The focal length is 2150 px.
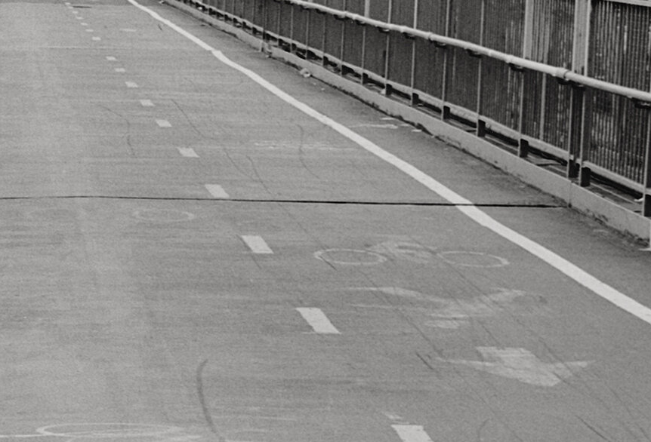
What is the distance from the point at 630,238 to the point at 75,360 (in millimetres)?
4839

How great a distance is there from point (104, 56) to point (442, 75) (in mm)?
9933

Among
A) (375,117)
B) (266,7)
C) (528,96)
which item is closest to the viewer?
(528,96)

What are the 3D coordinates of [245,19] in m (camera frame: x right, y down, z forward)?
(-1.29, -3.25, 34.58)

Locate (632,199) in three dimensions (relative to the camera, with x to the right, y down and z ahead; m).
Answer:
(1.84, -0.13, 13.08)

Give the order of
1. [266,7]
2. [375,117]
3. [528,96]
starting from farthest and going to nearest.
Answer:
1. [266,7]
2. [375,117]
3. [528,96]

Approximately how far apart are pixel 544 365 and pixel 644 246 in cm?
369

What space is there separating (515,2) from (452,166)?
4.58 ft

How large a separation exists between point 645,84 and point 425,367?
15.9 ft

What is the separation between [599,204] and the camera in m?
12.9

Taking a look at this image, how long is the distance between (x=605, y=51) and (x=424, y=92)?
19.4 feet

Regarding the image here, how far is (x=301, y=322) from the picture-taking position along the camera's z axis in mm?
9192

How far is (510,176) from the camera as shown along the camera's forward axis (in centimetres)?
1522

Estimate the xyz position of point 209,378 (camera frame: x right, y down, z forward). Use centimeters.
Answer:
(-43, 58, 795)

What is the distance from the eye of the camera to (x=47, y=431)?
276 inches

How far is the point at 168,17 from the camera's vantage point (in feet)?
134

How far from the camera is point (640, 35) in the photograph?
12935mm

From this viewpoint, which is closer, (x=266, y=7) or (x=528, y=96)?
(x=528, y=96)

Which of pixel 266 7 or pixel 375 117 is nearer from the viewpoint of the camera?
pixel 375 117

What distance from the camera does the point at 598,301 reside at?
10.00m

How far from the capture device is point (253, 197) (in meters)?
13.5

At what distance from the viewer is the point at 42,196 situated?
1327cm
